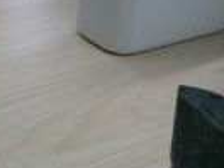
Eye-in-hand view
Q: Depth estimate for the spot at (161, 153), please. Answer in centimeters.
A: Somewhere near 20.6 centimeters.
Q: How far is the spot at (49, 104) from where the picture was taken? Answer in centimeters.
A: It's roughly 22.9 centimeters from the lens.
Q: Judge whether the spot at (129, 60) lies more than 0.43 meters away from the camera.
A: No
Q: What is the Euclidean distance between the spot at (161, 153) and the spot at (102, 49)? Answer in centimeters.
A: Best guess: 12.4 centimeters.
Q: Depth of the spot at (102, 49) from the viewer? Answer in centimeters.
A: The spot at (102, 49) sits about 30.5 centimeters away.
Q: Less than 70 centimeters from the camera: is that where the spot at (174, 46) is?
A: Yes
